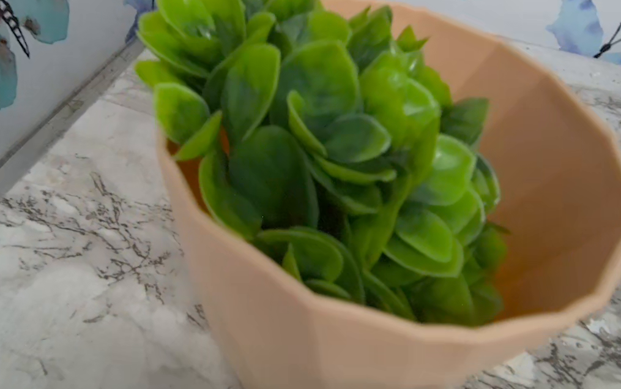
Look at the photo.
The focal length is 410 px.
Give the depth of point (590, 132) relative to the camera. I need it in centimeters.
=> ~13.9 cm
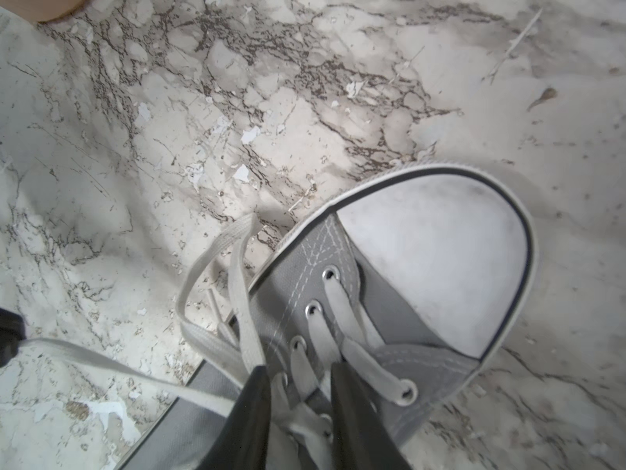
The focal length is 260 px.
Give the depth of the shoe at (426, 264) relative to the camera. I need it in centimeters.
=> ~9.5 cm
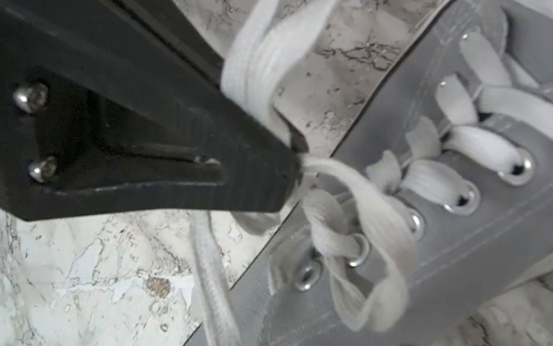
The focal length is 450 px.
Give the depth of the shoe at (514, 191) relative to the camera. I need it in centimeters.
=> ~12.6 cm
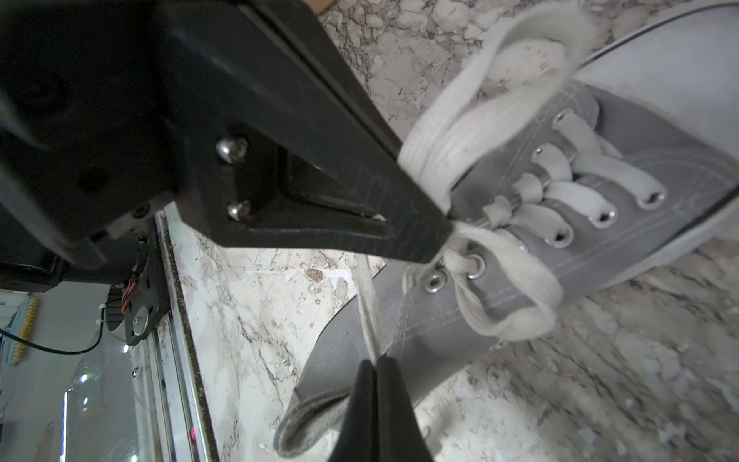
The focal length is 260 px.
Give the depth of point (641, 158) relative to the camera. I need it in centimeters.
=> ~9.3 cm
